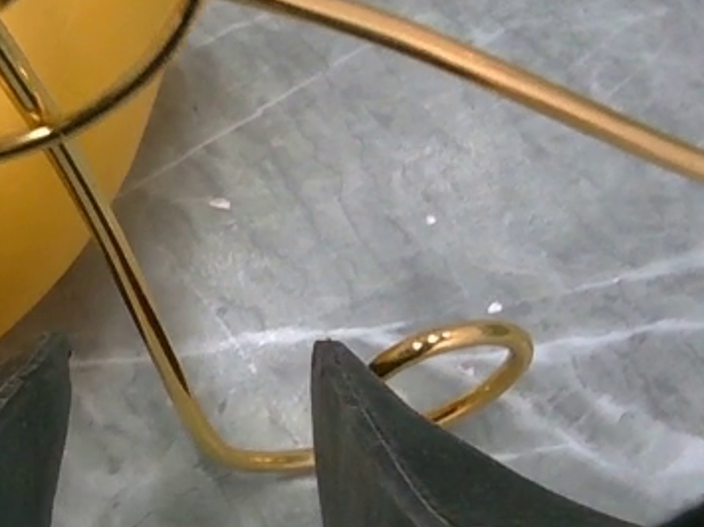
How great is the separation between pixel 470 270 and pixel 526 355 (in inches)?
0.82

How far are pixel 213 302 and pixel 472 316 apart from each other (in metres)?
0.054

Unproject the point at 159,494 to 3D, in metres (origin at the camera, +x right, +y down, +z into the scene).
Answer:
(-0.039, 0.046, 0.168)

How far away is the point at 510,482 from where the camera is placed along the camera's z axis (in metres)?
0.090

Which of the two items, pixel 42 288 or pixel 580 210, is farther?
pixel 580 210

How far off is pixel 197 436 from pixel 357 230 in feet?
0.183

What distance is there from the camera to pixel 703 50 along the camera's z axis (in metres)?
0.206

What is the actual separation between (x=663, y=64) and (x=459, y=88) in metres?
0.046

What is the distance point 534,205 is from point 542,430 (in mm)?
48

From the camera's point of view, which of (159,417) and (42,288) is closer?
(42,288)

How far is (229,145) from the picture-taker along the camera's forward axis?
0.194 m

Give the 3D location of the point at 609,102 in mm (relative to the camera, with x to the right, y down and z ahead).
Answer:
(56, -36, 201)

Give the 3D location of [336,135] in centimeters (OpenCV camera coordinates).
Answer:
(-0.4, -2.9, 19.6)

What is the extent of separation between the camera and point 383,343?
0.180 metres

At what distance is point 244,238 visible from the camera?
0.613ft

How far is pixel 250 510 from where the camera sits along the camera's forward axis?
6.63 inches

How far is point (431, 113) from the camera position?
0.198m

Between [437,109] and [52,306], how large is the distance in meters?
0.096

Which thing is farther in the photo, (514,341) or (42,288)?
(514,341)

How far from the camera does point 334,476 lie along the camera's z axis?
113 mm

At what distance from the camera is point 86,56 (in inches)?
4.74
